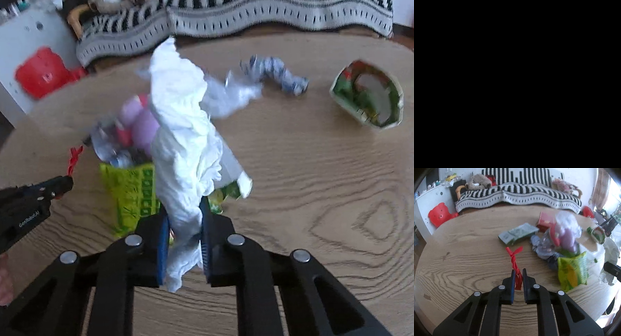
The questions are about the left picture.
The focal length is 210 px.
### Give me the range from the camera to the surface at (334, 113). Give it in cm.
Somewhere near 22.6 cm.

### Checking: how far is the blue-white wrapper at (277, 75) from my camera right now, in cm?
It's roughly 25.6 cm from the lens.

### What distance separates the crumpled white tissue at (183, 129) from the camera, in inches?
Somewhere near 3.6 in.

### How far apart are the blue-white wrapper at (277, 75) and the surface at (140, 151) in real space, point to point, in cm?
Around 20.1 cm, point to point.

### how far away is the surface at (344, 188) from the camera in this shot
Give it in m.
0.176 m.

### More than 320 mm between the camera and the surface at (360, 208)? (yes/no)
No

